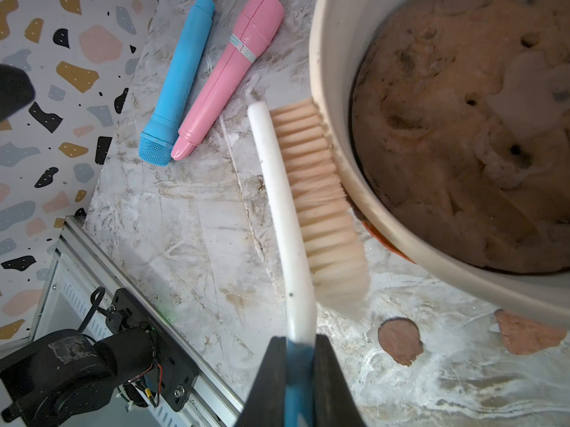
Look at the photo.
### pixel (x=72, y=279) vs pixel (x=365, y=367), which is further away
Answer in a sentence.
Measured from the camera, the farther of pixel (x=72, y=279) and pixel (x=365, y=367) is pixel (x=72, y=279).

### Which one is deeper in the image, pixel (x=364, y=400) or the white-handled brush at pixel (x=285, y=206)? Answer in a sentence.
Between the white-handled brush at pixel (x=285, y=206) and pixel (x=364, y=400), the greater distance from the camera belongs to pixel (x=364, y=400).

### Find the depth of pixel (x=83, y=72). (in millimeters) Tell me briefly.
The camera is separated from pixel (x=83, y=72) by 435 mm.

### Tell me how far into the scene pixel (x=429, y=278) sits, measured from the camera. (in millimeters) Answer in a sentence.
Relative to the camera, pixel (x=429, y=278) sits at a depth of 228 mm.

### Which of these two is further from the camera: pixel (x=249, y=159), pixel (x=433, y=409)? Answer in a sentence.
In terms of distance to the camera, between pixel (x=249, y=159) and pixel (x=433, y=409) the larger belongs to pixel (x=249, y=159).

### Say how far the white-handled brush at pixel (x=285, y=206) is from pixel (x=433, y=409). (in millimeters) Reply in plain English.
Straight-line distance, the white-handled brush at pixel (x=285, y=206) to pixel (x=433, y=409): 265 mm.

